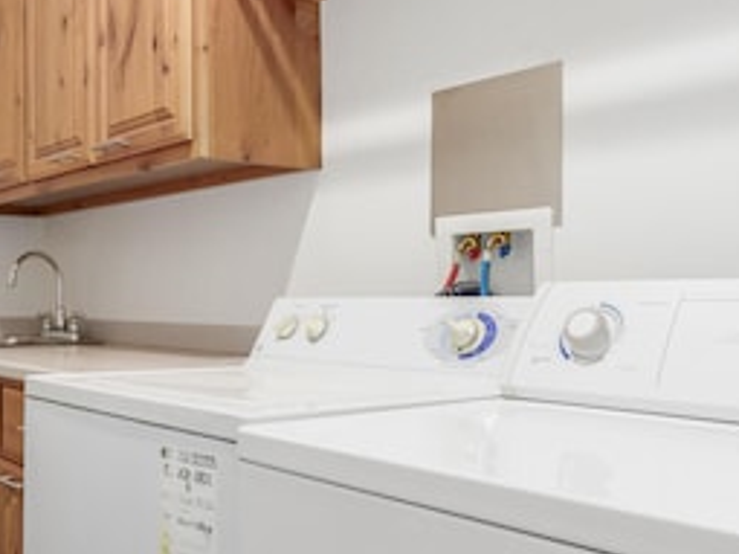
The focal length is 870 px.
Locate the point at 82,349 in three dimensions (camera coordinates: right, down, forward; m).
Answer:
(-0.86, 0.22, 2.49)

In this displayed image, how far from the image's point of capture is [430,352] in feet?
4.94

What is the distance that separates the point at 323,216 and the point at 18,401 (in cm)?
80

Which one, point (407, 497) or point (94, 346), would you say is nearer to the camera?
point (407, 497)

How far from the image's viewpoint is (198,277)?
237cm

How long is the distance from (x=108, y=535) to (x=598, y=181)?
979mm

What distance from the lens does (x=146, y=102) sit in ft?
6.22

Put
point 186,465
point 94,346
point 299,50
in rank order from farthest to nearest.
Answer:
1. point 94,346
2. point 299,50
3. point 186,465

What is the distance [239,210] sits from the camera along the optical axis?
225cm

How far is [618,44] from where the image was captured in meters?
1.53

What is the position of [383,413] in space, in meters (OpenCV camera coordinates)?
(0.01, 0.17, 1.10)

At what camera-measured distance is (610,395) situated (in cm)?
118

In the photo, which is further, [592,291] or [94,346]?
[94,346]

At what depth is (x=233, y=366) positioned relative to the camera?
1.75 m

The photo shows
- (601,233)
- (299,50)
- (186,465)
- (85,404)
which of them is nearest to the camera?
(186,465)

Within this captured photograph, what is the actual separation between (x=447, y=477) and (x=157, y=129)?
1.35 metres

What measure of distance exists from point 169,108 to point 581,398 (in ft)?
3.52

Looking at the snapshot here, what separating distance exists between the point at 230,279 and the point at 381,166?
58 centimetres

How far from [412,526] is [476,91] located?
114 centimetres

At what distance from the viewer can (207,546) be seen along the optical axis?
101 cm

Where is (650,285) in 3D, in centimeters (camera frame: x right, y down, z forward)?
(37, 1, 126)

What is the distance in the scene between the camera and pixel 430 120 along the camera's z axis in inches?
71.1
